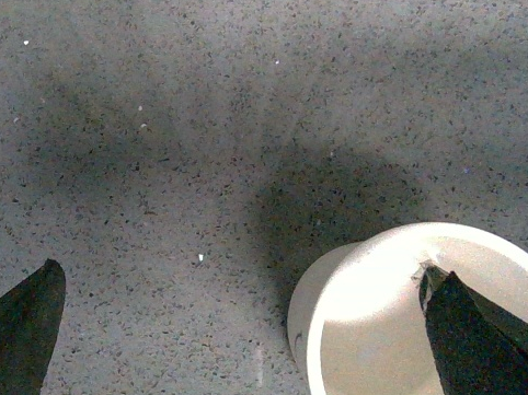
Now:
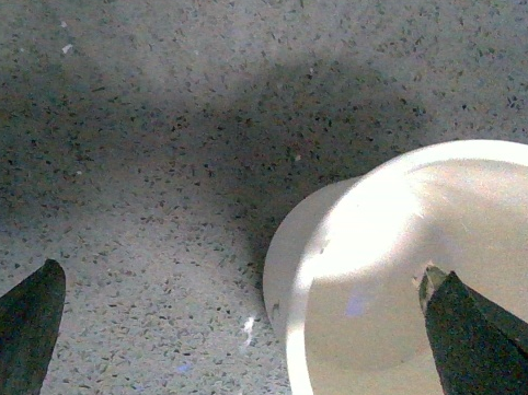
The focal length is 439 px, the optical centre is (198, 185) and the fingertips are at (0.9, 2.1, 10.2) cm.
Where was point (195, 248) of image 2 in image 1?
[234, 290]
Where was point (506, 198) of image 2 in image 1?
[481, 270]
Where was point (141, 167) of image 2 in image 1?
[194, 223]
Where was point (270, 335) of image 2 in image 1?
[291, 365]
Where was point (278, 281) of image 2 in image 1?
[301, 314]
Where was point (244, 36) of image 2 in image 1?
[279, 125]
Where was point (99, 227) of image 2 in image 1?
[158, 268]
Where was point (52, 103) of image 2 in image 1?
[127, 168]
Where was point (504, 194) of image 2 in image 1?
[479, 267]
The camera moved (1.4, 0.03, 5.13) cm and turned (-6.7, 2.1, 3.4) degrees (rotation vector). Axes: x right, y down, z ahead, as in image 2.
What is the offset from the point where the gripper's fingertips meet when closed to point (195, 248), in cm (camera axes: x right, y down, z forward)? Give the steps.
Same point in image 1: (234, 290)
Lens distortion: small
Corrected for the turn = (234, 290) rotated by (6.7, -2.1, -3.4) degrees = (222, 235)
Shift in x = 222 − 195 = 27 px
Pixels from centre = 222 − 198 = 24 px
Depth = (focal length × move right − pixels from centre × move ahead) ÷ shift = (439 × 1.4 − 24 × 5.13) ÷ 27 = (614.6 − 123.12) ÷ 27 = 491.48 ÷ 27 = 18.2 cm
Right of the camera = (x − centre x) × depth ÷ focal length = (195 − 198) × 18.2 ÷ 439 = -0.1 cm
Down from the camera = (y − centre y) × depth ÷ focal length = (248 − 185) × 18.2 ÷ 439 = 2.6 cm
Offset = (right, down, depth) − fingertips = (-0.1, 2.6, 18.2) − (0.9, 2.1, 10.2) = (-1.0, 0.5, 8.0) cm
Between the fingers? no
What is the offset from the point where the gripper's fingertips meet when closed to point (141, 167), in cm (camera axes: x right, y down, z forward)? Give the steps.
Same point in image 1: (194, 223)
Lens distortion: small
Corrected for the turn = (194, 223) rotated by (6.7, -2.1, -3.4) degrees = (179, 172)
Shift in x = 179 − 141 = 38 px
Pixels from centre = 179 − 198 = -19 px
Depth = (focal length × move right − pixels from centre × move ahead) ÷ shift = (439 × 1.4 − (-19) × 5.13) ÷ 38 = (614.6 − (-97.47)) ÷ 38 = 712.07 ÷ 38 = 18.7 cm
Right of the camera = (x − centre x) × depth ÷ focal length = (141 − 198) × 18.7 ÷ 439 = -2.4 cm
Down from the camera = (y − centre y) × depth ÷ focal length = (167 − 185) × 18.7 ÷ 439 = -0.8 cm
Offset = (right, down, depth) − fingertips = (-2.4, -0.8, 18.7) − (0.9, 2.1, 10.2) = (-3.3, -2.9, 8.5) cm
Between the fingers? no
